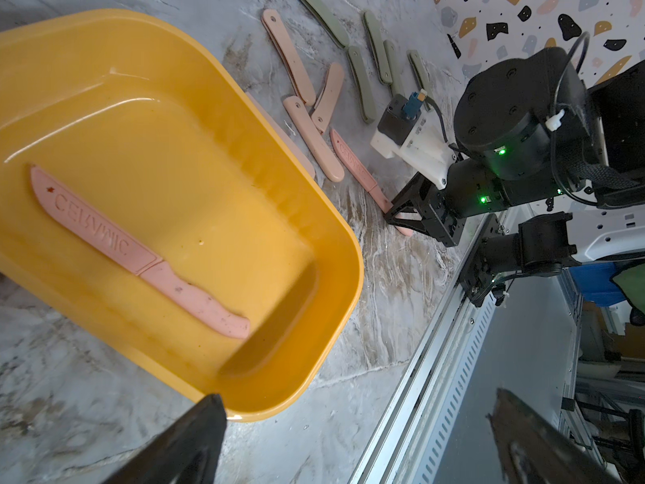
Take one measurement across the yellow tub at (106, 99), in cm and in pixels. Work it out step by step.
Actual size ≈ 16.6 cm
Edge pixels: (70, 318), (232, 79)
Size in the image = √((232 − 70)² + (318 − 79)²) = 289 px
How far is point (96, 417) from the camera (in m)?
0.178
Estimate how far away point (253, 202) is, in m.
0.256
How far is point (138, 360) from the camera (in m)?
0.144
